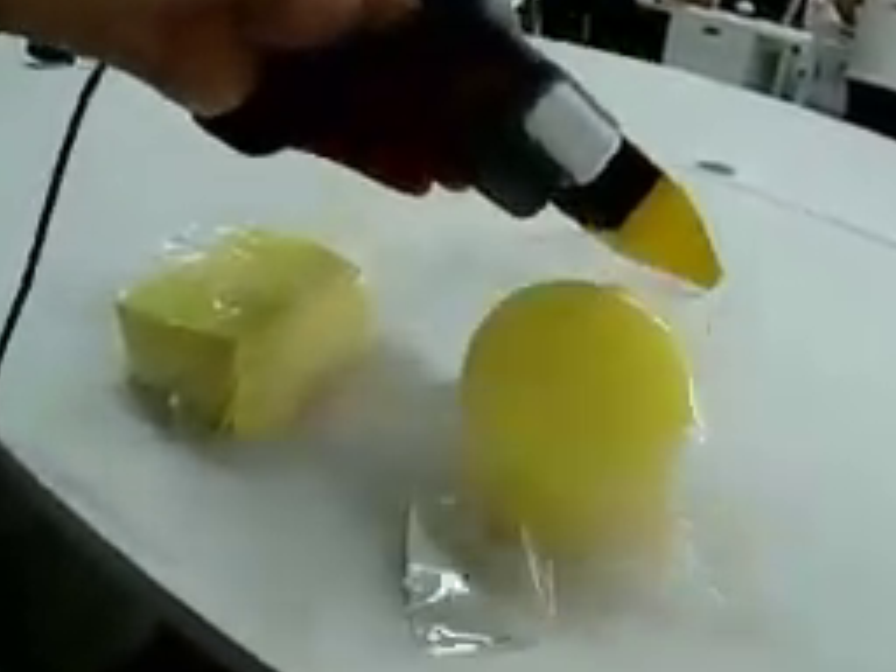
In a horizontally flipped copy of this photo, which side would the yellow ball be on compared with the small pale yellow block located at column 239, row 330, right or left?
left
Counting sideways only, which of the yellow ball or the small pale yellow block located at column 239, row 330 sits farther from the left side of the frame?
the yellow ball
